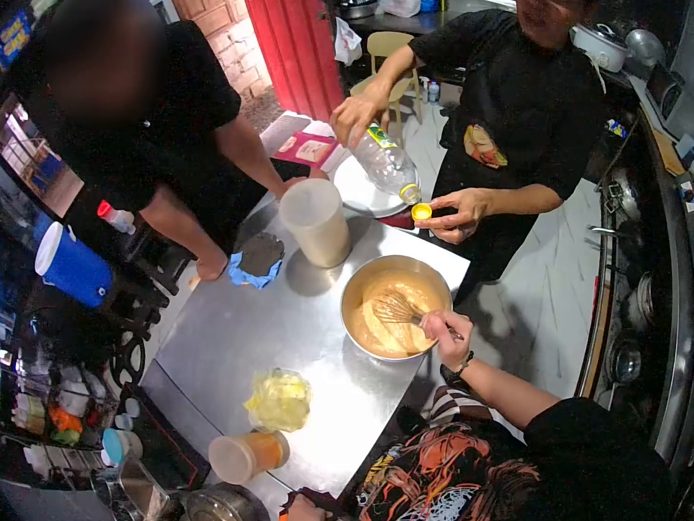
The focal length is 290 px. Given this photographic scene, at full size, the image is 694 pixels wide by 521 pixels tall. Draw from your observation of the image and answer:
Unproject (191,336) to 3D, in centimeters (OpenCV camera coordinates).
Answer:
(-43.8, 21.2, 70.8)

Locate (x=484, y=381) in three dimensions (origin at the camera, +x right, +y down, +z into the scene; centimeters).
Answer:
(20.9, 19.2, 38.5)

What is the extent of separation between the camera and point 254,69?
280.2cm

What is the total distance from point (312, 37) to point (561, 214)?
1.975 m

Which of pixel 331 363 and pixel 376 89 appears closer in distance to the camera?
pixel 376 89

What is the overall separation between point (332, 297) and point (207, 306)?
362mm

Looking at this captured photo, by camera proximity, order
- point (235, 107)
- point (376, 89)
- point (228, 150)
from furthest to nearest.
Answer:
point (228, 150) > point (235, 107) > point (376, 89)

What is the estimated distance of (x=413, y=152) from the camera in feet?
6.520

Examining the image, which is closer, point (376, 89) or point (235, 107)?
point (376, 89)

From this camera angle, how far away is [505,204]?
0.470 m

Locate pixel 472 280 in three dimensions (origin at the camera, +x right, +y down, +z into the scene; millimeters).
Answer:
(551, 92, 1196)

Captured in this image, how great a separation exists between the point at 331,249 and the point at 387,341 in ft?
0.787

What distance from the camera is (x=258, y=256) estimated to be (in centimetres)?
76.5

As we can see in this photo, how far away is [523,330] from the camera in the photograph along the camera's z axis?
1.209 m

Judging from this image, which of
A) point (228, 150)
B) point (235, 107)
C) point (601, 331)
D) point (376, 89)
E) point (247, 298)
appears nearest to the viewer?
point (376, 89)

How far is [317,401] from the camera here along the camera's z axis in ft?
1.926

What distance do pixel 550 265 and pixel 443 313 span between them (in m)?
1.343

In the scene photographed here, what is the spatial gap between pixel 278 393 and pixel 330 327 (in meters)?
0.196

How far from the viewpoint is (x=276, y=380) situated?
592 millimetres

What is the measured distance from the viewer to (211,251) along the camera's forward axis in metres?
0.732

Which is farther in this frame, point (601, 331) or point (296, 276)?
point (601, 331)

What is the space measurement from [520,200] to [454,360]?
324mm

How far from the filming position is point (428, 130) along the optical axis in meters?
2.033
